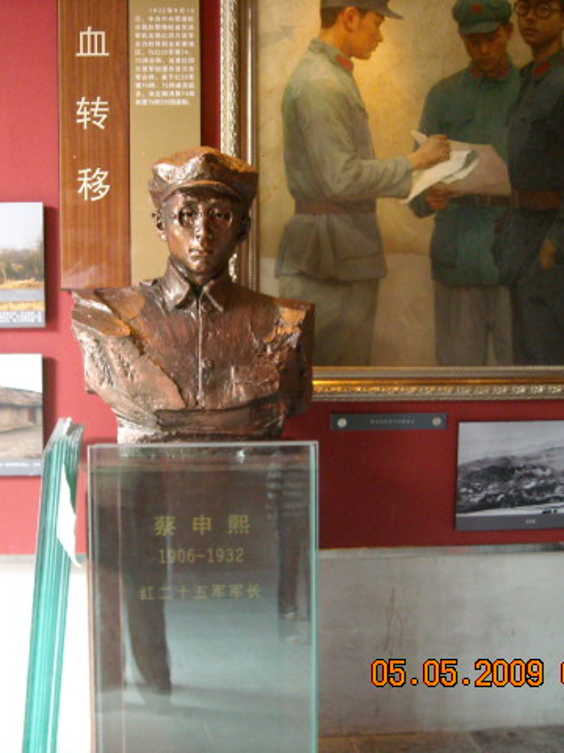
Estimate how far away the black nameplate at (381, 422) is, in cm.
326.7
